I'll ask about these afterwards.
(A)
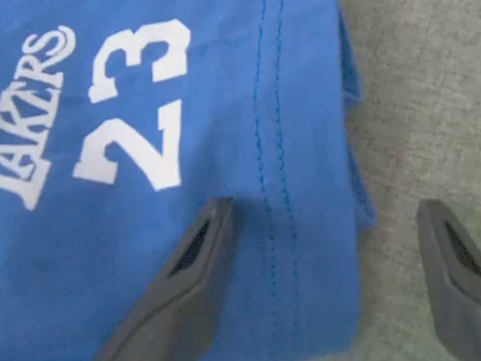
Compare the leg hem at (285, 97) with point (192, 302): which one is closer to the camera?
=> point (192, 302)
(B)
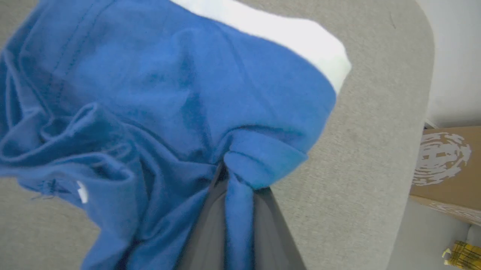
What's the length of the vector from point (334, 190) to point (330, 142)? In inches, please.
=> 1.8in
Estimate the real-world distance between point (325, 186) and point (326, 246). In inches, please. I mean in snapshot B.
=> 2.2in
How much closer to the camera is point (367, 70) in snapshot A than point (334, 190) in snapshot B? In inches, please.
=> 2.1in
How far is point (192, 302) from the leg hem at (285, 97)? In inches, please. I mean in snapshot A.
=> 2.1in
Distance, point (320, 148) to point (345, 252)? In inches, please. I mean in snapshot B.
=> 4.0in
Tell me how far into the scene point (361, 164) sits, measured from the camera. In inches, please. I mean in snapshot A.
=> 4.6in
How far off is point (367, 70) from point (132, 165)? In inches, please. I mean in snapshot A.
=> 2.5in
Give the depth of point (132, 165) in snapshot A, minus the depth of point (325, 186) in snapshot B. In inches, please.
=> -1.8in
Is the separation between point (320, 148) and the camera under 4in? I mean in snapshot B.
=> no
